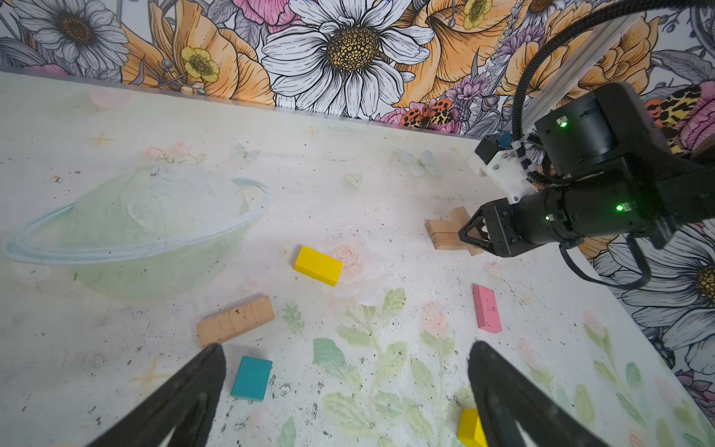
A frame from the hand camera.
Operator: If the image centre were the origin and the x-axis pointed left, would the loose tan bar's x value be negative or positive? Answer in JSON.
Robot: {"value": "positive"}
Operator: Suppose a hand presses on the camera-view left side of the loose tan bar and shoves it sideways; will the loose tan bar go toward the gripper or away from the gripper? Answer in JSON.
Robot: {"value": "toward the gripper"}
